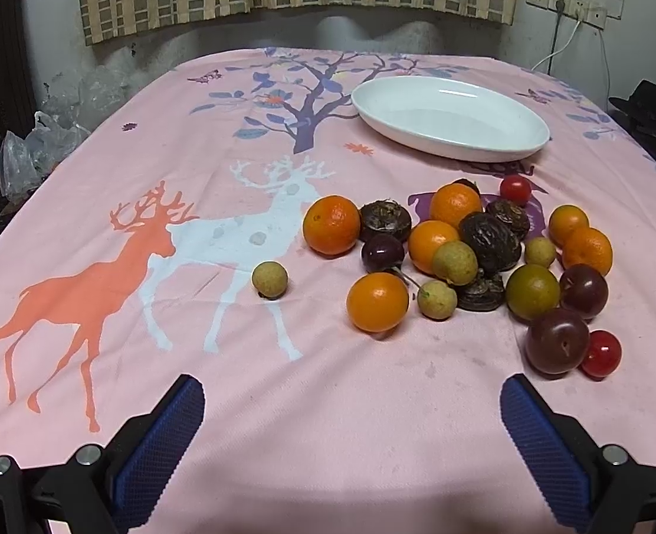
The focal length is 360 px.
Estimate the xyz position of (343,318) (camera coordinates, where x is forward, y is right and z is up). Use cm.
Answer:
(22.5, 1.0, -3.2)

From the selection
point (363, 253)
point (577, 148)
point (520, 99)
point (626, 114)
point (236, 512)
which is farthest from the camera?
point (626, 114)

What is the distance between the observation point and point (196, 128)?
1.416 ft

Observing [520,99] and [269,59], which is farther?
[269,59]

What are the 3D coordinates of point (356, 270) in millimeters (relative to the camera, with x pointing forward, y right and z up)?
(255, 20, -3)

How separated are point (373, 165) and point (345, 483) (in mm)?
291

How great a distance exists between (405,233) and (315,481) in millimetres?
183

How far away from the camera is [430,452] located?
0.161m

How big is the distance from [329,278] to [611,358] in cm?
19.8

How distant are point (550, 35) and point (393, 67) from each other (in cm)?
83.6

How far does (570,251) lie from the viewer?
237mm

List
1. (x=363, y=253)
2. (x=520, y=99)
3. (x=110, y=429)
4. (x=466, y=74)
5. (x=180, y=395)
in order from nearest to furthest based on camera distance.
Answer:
1. (x=180, y=395)
2. (x=110, y=429)
3. (x=363, y=253)
4. (x=520, y=99)
5. (x=466, y=74)

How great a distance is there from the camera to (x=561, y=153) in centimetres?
39.4

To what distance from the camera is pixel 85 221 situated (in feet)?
0.999

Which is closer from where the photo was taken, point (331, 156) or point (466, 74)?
point (331, 156)

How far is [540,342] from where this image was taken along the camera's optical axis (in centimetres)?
17.8

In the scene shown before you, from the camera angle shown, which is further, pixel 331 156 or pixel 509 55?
pixel 509 55

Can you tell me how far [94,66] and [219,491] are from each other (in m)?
1.534

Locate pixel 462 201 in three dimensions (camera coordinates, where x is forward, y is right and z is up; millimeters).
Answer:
(251, 98, 49)

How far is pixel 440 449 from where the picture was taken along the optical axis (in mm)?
162

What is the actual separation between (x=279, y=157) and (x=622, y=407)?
379 mm

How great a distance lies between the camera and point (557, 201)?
318 mm

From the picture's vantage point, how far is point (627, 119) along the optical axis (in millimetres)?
920
